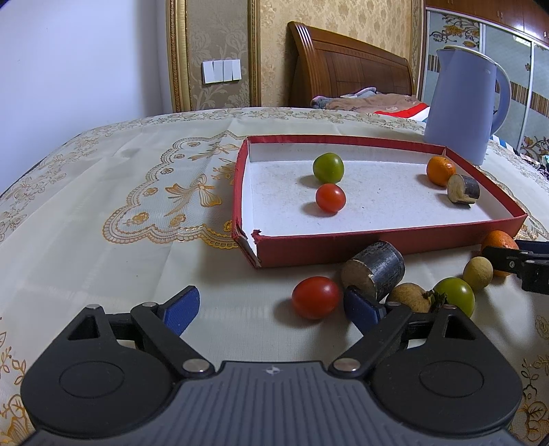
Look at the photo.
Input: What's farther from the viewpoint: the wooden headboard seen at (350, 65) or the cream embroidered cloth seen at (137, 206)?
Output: the wooden headboard
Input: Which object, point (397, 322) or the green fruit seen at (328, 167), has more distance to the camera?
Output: the green fruit seen at (328, 167)
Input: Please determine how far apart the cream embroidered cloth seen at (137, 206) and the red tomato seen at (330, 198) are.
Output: roughly 19.4 cm
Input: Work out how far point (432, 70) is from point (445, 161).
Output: roughly 356.9 cm
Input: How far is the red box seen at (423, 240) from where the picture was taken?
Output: roughly 17.4 cm
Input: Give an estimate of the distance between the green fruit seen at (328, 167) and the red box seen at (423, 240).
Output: roughly 12.7 cm
